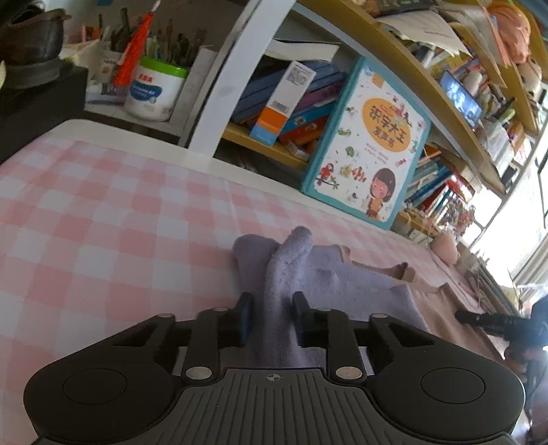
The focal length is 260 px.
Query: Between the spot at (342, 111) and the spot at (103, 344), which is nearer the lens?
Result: The spot at (103, 344)
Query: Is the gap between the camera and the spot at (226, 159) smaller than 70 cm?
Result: Yes
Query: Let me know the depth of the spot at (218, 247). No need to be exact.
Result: 21 cm
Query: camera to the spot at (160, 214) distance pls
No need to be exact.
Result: 20 cm
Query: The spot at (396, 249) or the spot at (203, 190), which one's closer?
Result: The spot at (203, 190)
